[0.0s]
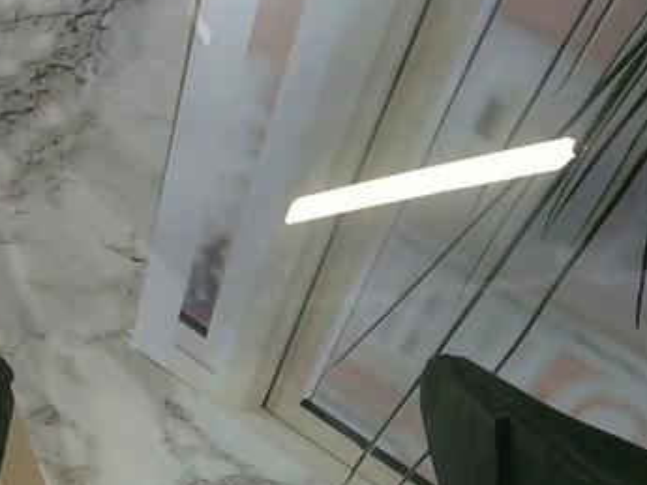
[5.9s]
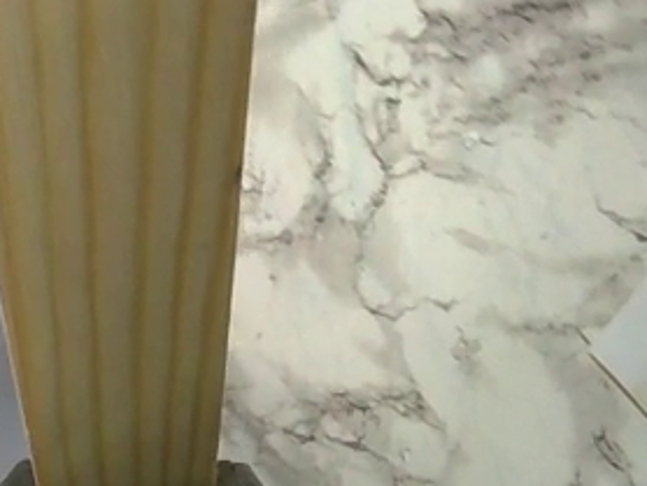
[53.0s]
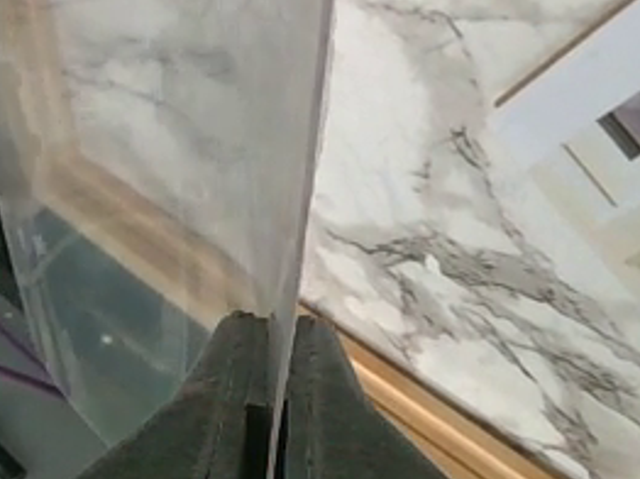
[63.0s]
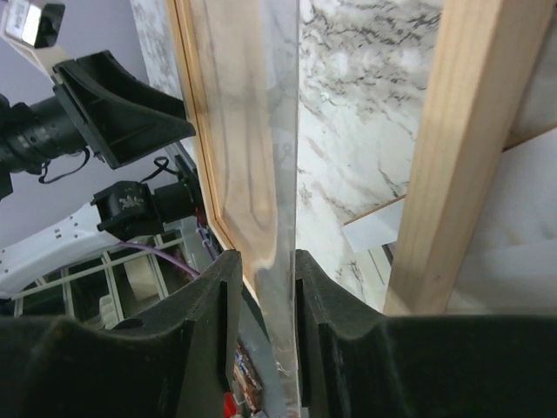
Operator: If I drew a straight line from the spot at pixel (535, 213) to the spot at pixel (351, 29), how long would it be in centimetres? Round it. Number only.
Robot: 10
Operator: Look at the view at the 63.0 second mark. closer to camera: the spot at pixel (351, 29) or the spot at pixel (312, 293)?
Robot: spot at pixel (312, 293)
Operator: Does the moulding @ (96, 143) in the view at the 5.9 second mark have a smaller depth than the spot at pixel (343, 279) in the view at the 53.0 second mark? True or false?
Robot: True.
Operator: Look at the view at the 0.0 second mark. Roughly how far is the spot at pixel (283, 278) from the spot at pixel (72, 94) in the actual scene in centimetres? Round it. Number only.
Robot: 9
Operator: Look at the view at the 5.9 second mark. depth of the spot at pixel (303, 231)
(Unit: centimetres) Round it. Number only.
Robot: 39
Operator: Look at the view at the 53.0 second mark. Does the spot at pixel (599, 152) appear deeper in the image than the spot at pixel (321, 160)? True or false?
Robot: False.
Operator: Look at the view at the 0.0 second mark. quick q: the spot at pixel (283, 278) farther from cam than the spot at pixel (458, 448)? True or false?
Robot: True.
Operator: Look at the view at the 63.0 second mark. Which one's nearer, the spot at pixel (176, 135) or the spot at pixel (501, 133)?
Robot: spot at pixel (501, 133)
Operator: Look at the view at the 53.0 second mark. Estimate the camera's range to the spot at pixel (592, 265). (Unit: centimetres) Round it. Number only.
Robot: 26
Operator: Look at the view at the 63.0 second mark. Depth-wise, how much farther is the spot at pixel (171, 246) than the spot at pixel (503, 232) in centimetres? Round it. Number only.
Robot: 284
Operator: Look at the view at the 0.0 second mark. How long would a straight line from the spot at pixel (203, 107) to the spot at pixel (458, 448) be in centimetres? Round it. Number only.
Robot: 12
